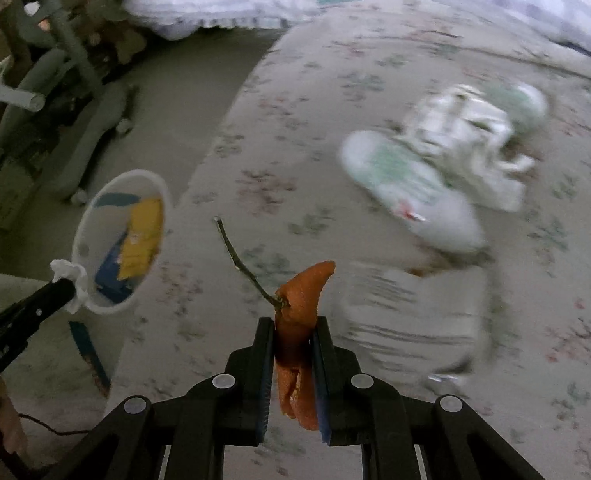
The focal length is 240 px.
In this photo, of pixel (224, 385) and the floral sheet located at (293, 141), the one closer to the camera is pixel (224, 385).
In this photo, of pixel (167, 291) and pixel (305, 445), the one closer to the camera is pixel (305, 445).
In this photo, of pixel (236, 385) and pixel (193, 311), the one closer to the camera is pixel (236, 385).
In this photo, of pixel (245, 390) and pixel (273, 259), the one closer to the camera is pixel (245, 390).
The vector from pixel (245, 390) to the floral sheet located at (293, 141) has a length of 18.8 centimeters.
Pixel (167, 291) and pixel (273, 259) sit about 9.4 centimeters from each other.
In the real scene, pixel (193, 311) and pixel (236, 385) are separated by 11.7 centimeters, point to point.
